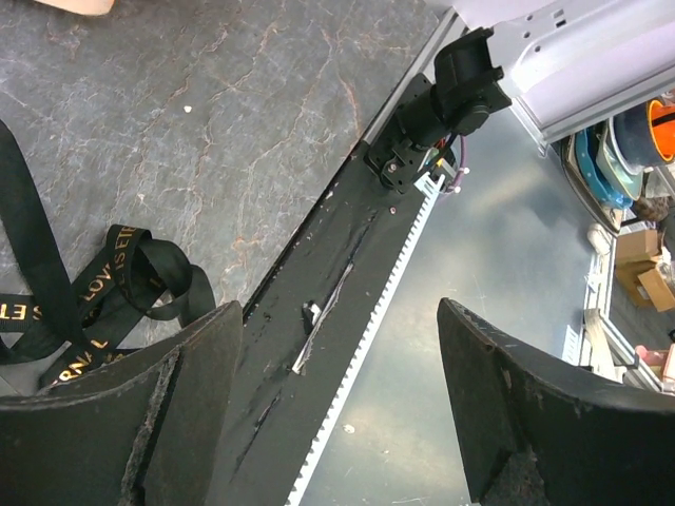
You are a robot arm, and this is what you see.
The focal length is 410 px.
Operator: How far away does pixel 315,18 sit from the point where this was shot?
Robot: 50.3 centimetres
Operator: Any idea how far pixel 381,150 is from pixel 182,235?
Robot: 26.2 centimetres
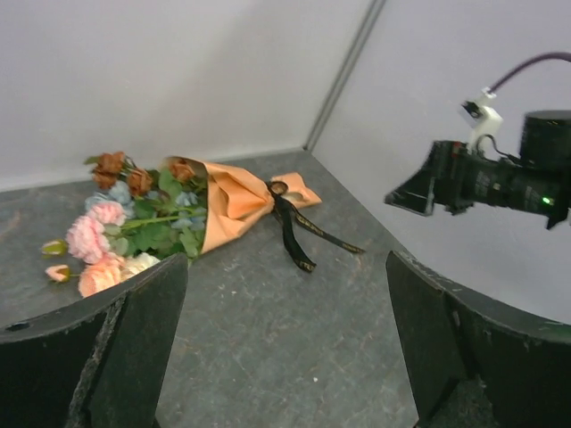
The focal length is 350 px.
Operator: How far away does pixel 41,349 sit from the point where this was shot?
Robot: 6.2 centimetres
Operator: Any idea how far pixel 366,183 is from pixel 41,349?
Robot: 100.5 centimetres
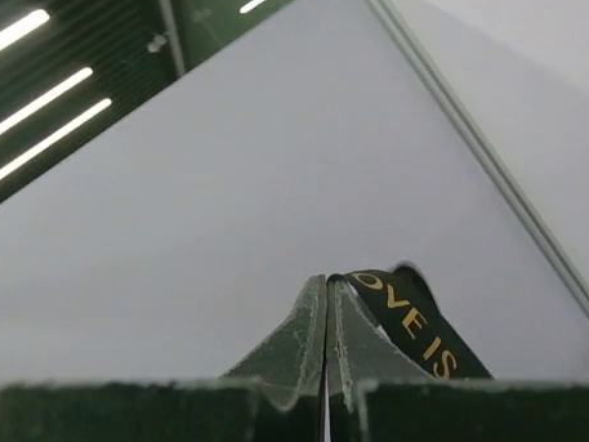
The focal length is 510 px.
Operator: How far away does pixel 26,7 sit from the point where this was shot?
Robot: 219.9 centimetres
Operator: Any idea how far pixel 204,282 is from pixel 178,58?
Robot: 294.4 centimetres
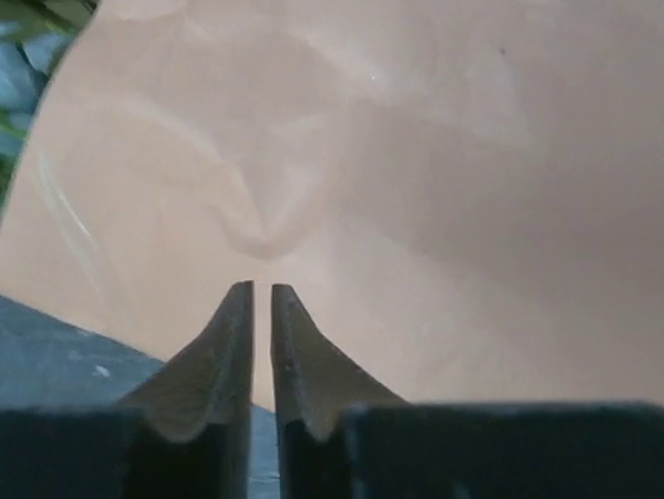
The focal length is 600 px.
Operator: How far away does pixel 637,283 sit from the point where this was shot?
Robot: 18.0 centimetres
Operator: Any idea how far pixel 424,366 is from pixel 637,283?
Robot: 6.9 centimetres
